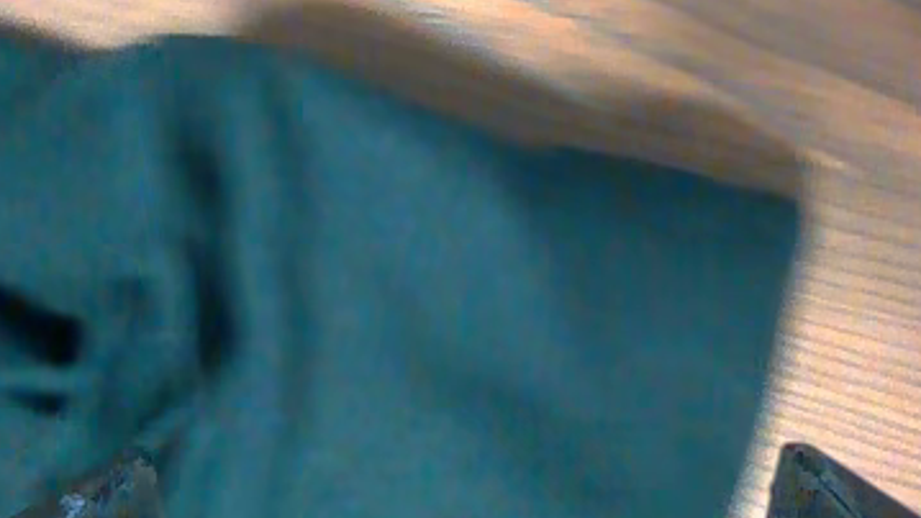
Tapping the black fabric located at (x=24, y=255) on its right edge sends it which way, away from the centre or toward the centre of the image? away from the centre
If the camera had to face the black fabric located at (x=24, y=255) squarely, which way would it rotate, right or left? left
